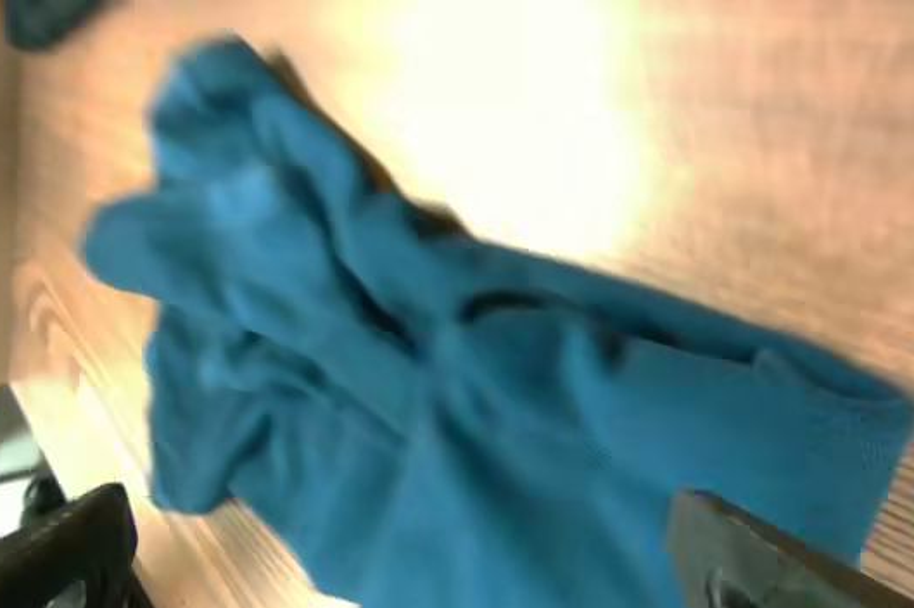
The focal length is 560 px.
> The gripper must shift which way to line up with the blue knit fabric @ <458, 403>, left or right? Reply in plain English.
Right, that's it.
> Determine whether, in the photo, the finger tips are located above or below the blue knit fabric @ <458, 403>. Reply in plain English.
In the photo, the finger tips are below the blue knit fabric @ <458, 403>.
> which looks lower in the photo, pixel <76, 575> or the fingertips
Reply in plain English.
In the photo, pixel <76, 575> appears lower than the fingertips.
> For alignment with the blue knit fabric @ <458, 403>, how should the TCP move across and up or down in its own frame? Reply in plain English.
In the end effector's frame, pointing the fingers straight at the blue knit fabric @ <458, 403> calls for a shift of 0.6 inches to the right and 1.8 inches down.
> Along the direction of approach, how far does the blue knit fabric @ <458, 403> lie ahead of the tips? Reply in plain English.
The blue knit fabric @ <458, 403> is 4.0 inches ahead.
